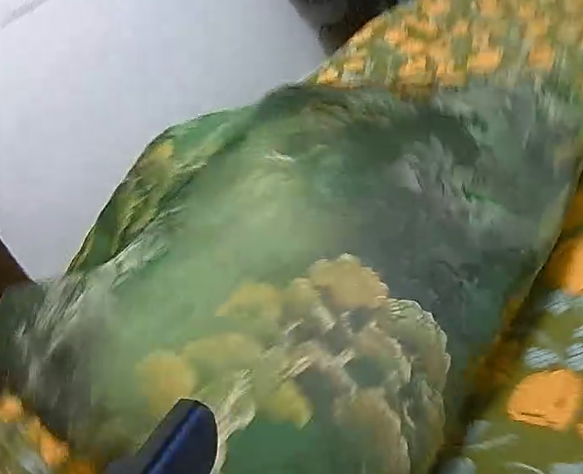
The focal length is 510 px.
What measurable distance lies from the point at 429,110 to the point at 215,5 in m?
1.89

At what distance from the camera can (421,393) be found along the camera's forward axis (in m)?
0.19

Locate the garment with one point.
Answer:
[303, 277]

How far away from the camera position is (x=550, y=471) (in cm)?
17.9

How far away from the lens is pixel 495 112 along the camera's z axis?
27.9 centimetres

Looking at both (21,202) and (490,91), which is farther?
(21,202)

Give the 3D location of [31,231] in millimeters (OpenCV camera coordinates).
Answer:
(-903, -25, 1583)

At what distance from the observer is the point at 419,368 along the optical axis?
19.8cm

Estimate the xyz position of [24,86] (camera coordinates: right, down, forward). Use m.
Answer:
(-0.912, -0.483, 1.468)

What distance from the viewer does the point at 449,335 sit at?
0.21m

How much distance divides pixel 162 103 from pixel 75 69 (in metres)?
0.39

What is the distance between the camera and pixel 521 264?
0.754ft

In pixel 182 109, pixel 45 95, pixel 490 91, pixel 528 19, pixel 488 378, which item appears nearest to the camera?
pixel 488 378

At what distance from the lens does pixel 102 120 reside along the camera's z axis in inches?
67.07

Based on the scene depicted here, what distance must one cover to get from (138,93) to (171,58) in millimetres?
194

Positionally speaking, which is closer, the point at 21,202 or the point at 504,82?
the point at 504,82

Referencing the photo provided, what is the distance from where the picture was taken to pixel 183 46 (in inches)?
73.57

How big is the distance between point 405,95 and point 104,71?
1627mm
